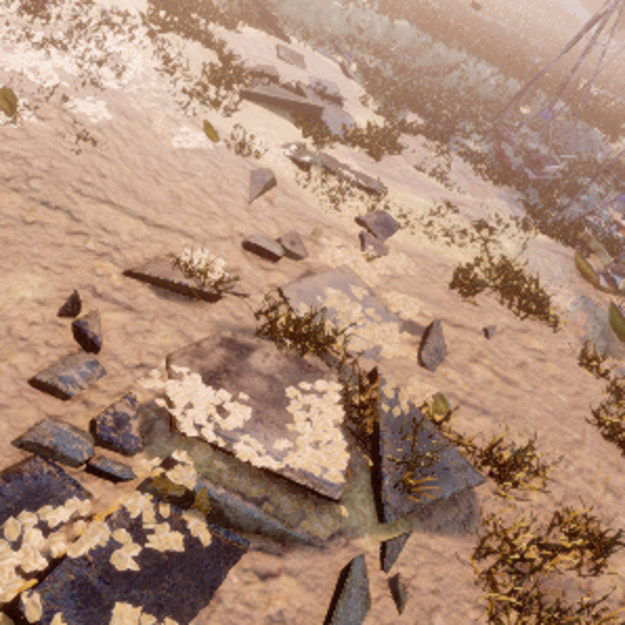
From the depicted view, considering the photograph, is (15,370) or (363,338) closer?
(15,370)

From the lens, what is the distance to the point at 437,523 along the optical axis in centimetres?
728

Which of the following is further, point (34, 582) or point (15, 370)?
point (15, 370)

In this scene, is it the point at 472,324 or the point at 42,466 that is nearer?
the point at 42,466

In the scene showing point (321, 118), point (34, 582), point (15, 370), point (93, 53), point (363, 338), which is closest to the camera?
point (34, 582)

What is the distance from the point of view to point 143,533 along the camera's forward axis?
5.63 m

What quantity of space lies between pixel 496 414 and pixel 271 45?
14870 millimetres

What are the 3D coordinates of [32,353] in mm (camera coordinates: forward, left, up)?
(6874, 2785, -408)

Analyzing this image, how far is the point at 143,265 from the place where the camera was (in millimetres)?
8608

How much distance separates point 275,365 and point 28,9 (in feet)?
31.4

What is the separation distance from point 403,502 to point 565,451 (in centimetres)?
345

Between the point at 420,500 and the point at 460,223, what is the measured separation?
8.91 m

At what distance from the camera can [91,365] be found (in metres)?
6.87

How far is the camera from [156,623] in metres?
5.18

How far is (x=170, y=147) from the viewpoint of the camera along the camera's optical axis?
11.8m

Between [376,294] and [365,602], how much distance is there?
5213 mm

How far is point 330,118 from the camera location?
16469 millimetres

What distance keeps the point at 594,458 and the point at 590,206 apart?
1067 cm

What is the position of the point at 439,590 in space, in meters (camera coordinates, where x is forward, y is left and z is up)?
(6.57, -1.26, -2.73)

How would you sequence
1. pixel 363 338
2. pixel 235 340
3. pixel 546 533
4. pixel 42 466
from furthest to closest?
pixel 363 338, pixel 235 340, pixel 546 533, pixel 42 466

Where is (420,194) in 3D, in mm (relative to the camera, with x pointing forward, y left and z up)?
(15361, -2527, 2737)

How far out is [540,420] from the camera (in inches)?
385

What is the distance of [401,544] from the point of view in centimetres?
682
